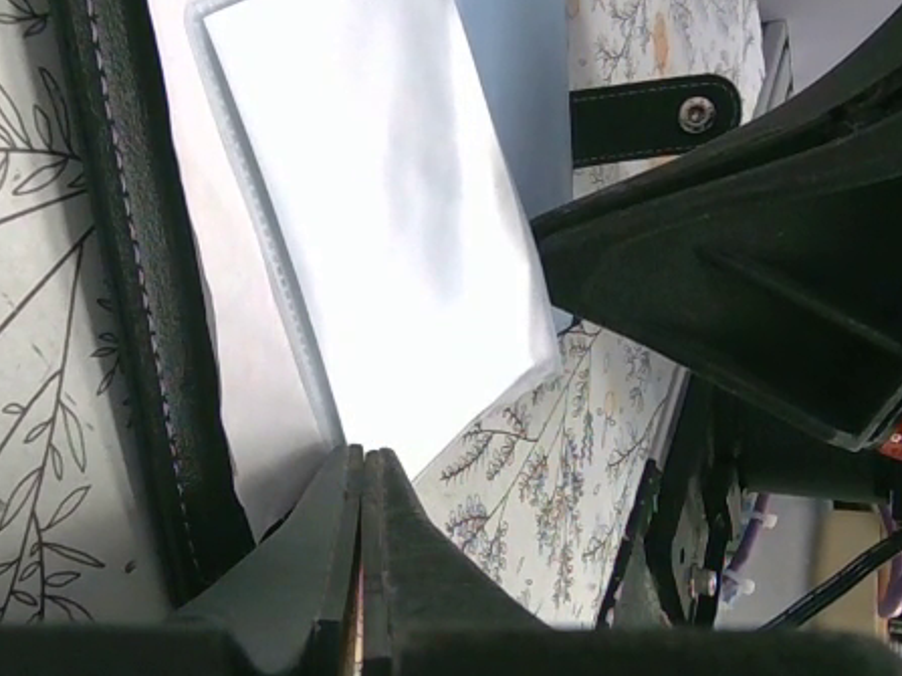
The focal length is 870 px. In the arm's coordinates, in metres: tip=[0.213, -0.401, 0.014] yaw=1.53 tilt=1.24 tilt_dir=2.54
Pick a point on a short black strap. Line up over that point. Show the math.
Short black strap: pixel (640, 120)
Where the gripper would land: (327, 459)
Offset right in the picture ≈ 0.106 m
Offset up in the picture ≈ 0.085 m
Picture right, in the arm's axes = (cos(yaw), sin(yaw)) = (cos(1.53), sin(1.53)) = (0.041, 0.999)
Picture up, in the arm's axes = (-sin(yaw), cos(yaw)) = (-0.999, 0.041)
Move = offset right × picture right + offset up × picture up = 0.106 × (0.041, 0.999) + 0.085 × (-0.999, 0.041) = (-0.081, 0.109) m
New position = tip + move = (0.213, -0.401) + (-0.081, 0.109) = (0.132, -0.292) m
Distance to move = √((-0.081)² + 0.109²) = 0.136 m
Already lined up (within 0.02 m)? 0.136 ≥ 0.02, so no
